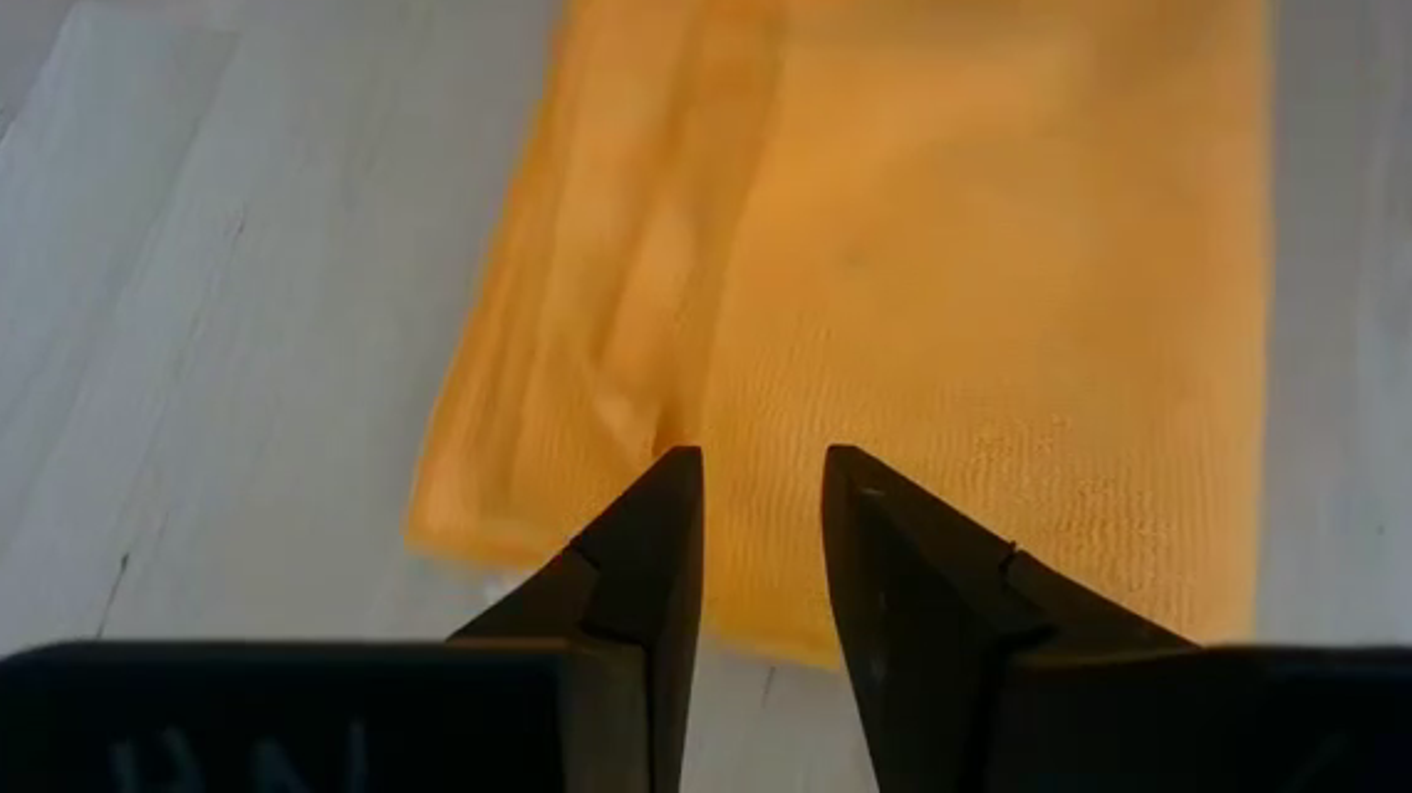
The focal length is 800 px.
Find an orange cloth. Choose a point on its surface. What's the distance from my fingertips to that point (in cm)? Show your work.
Where the fingertips would meet: at (762, 495), depth ≈ 11.0 cm
Orange cloth: at (883, 231), depth ≈ 18.2 cm
Ahead = object depth − fingertip depth = 18.2 − 11.0 = 7.2 cm
Right of the fingertips ≈ 3.4 cm
Down from the fingertips ≈ -4.7 cm
Straight-line distance = √(ahead² + right² + down²) = √(7.2² + 3.4² + (-4.7)²) = 9.2 cm
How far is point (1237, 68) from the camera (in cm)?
19.0
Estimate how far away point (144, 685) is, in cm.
3.5
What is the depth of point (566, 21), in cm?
20.7
